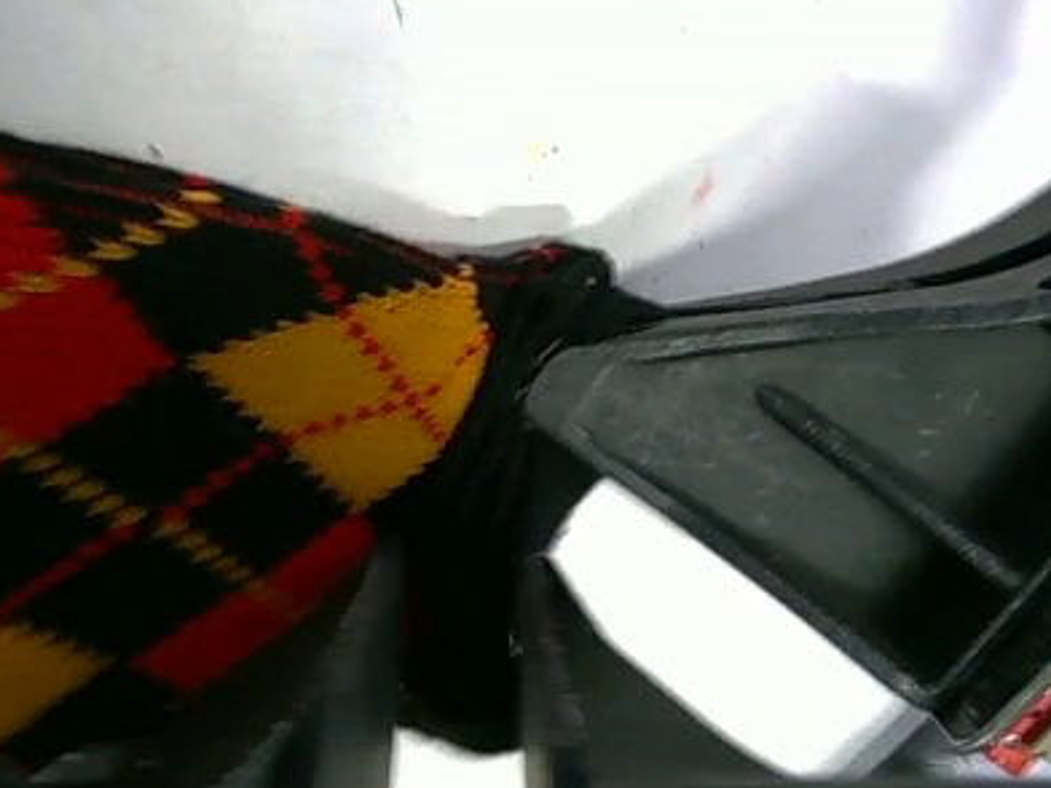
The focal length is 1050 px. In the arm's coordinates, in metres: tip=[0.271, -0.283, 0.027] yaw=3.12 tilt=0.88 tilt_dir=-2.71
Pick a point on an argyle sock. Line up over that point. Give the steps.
Argyle sock: pixel (33, 427)
Going straight down, the gripper lands at: (431, 556)
Gap right in the picture ≈ -0.051 m
Gap up in the picture ≈ 0.042 m
Picture right, in the arm's axes = (cos(yaw), sin(yaw)) = (cos(3.12), sin(3.12)) = (-1.000, 0.022)
Picture up, in the arm's axes = (-sin(yaw), cos(yaw)) = (-0.022, -1.000)
Move = gap right * picture right + gap up * picture up = -0.051 * (-1.000, 0.022) + 0.042 * (-0.022, -1.000) = (0.050, -0.043) m
New position = tip + move = (0.271, -0.283) + (0.050, -0.043) = (0.321, -0.326) m
Length of the move = sqrt(0.050^2 + (-0.043)^2) = 0.066 m
Lined up to begin with (within 0.02 m)? 0.066 >= 0.02, so no
